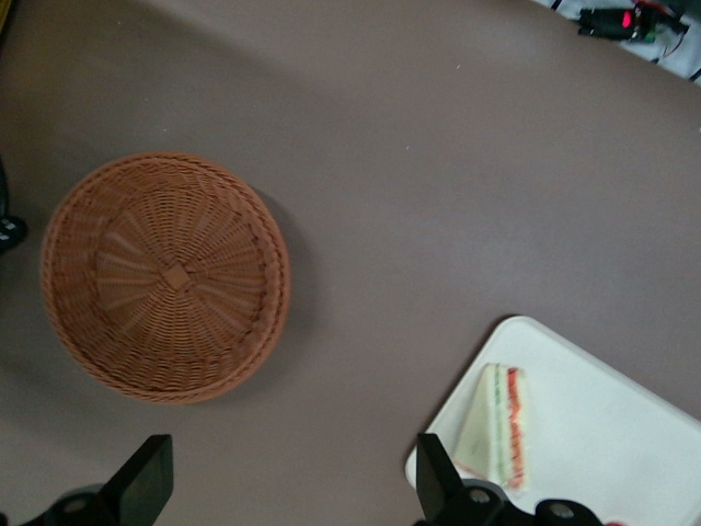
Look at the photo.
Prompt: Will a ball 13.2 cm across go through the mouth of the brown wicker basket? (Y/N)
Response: Y.

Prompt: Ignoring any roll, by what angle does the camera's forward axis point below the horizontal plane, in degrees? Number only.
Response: 85

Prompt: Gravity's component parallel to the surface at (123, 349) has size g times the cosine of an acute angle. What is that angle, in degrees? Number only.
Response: 44

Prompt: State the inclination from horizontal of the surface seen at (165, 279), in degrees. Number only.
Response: 4

